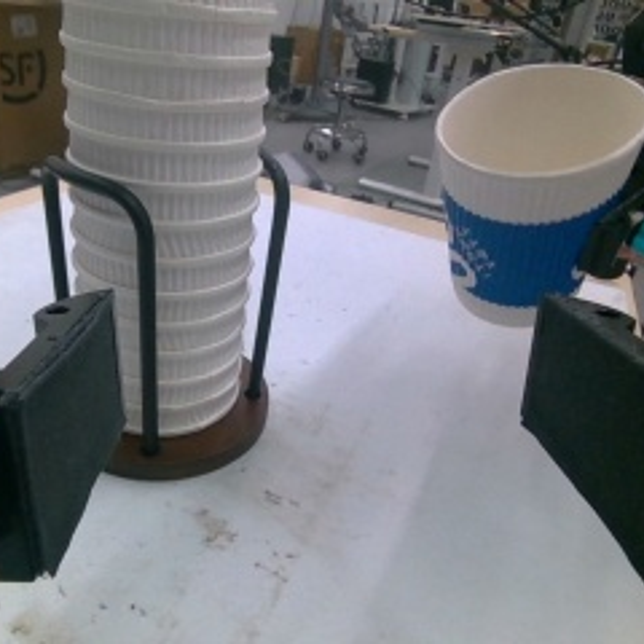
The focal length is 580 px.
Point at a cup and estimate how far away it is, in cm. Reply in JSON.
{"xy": [546, 127], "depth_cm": 24.6}
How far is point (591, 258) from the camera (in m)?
0.227
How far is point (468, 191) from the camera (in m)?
0.224
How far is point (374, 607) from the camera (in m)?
0.212
